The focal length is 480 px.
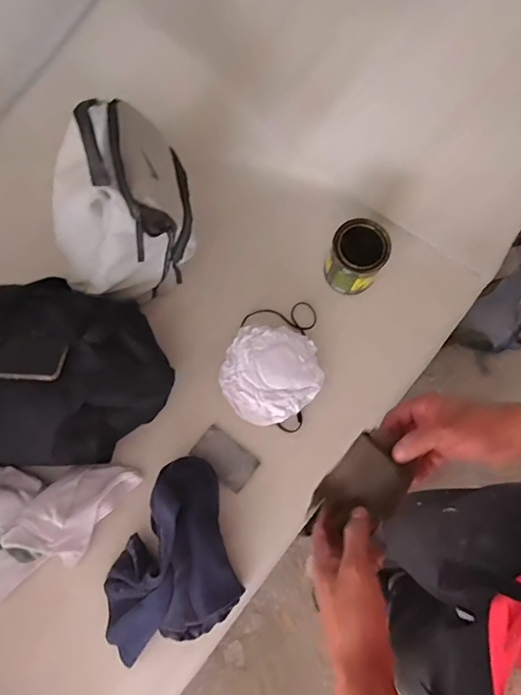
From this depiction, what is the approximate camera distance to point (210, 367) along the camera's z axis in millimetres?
942

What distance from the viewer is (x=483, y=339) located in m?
1.414

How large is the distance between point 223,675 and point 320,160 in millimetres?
1252

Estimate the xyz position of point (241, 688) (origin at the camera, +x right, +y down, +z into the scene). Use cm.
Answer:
(-4.9, 86.8, 121.8)

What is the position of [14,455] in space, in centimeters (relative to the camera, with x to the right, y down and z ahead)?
(-40.6, 17.7, 78.7)

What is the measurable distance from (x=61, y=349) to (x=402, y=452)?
22.88 inches

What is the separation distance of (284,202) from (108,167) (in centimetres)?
43.0

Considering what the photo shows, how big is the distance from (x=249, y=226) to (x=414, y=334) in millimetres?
399

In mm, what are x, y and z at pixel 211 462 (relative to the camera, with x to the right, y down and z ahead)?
(-88, 207, 858)

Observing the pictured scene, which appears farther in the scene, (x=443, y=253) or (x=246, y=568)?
(x=443, y=253)

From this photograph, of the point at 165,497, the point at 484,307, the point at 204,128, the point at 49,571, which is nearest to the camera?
the point at 165,497

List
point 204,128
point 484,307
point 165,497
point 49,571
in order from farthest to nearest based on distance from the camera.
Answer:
point 484,307, point 204,128, point 49,571, point 165,497

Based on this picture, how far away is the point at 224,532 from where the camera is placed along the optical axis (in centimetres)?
83.5

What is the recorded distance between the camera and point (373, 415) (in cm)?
92.5

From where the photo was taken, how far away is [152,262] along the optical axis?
0.848 meters

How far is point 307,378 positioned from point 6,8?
0.941 meters

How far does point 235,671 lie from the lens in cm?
122.1

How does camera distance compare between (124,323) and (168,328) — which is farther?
(168,328)

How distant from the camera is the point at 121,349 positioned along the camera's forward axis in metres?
0.795

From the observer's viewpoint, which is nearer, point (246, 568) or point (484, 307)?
point (246, 568)

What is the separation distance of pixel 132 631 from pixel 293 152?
0.904 m

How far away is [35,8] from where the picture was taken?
969 millimetres

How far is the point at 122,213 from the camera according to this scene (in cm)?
67.9
